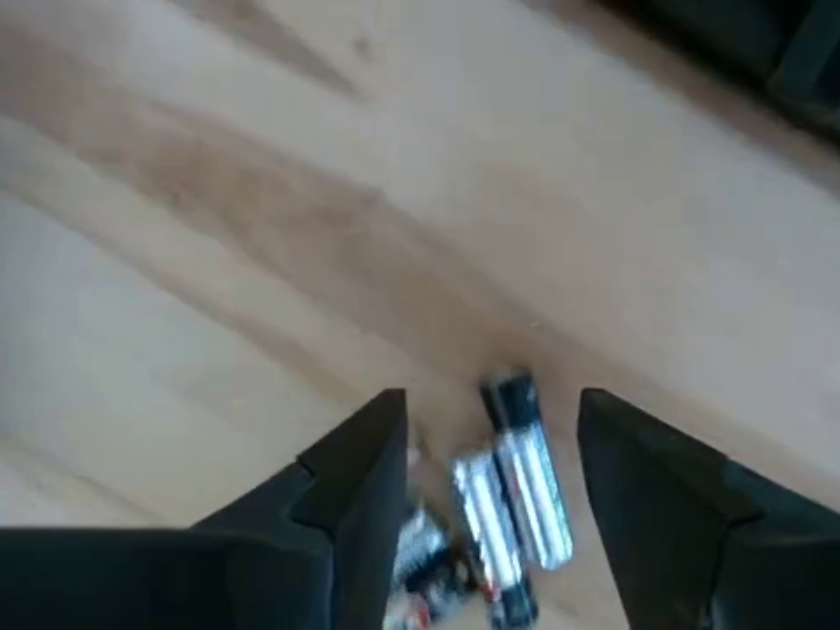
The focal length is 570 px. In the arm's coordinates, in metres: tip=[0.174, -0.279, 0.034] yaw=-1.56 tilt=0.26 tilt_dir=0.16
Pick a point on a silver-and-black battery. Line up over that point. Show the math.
Silver-and-black battery: at (508, 392)
Where the gripper would land: (481, 376)
Error right in the image ≈ 0.007 m
Error up in the image ≈ -0.003 m
Image right, in the arm's axes = (cos(yaw), sin(yaw)) = (cos(-1.56), sin(-1.56)) = (0.011, -1.000)
Image up, in the arm's axes = (-sin(yaw), cos(yaw)) = (1.000, 0.011)
Move = error right × image right + error up × image up = 0.007 × (0.011, -1.000) + (-0.003) × (1.000, 0.011) = (-0.003, -0.007) m
New position = tip + move = (0.174, -0.279) + (-0.003, -0.007) = (0.171, -0.286) m
Length of the move = √((-0.003)² + (-0.007)²) = 0.008 m
Lined up before moving (within 0.02 m)? 0.008 < 0.02, so yes
